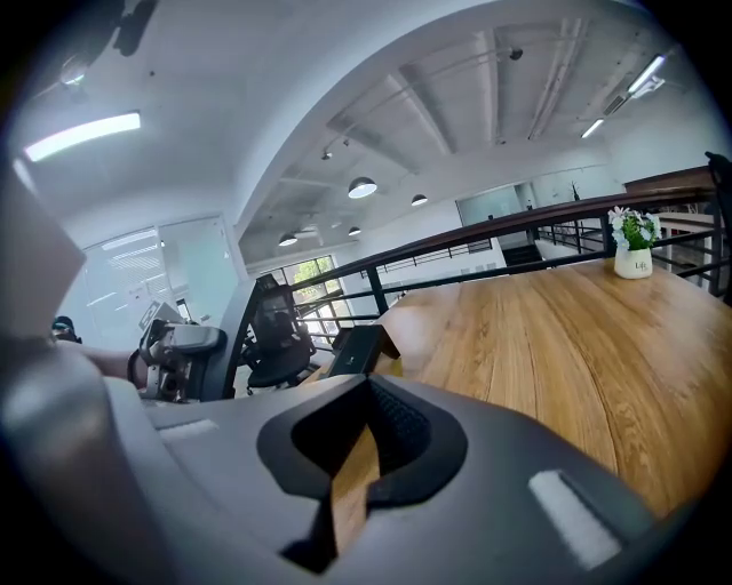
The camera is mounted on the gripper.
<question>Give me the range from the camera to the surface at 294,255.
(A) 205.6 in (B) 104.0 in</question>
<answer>A</answer>
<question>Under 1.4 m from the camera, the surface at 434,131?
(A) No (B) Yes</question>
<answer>A</answer>
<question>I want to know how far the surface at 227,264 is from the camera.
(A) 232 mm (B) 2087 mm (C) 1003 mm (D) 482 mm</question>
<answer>B</answer>
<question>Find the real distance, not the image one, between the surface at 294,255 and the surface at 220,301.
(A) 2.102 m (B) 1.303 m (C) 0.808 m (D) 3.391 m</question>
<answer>D</answer>
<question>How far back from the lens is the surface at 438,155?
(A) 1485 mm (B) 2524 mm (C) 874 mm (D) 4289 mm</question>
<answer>D</answer>
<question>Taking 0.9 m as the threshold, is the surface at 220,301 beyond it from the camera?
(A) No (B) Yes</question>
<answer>B</answer>
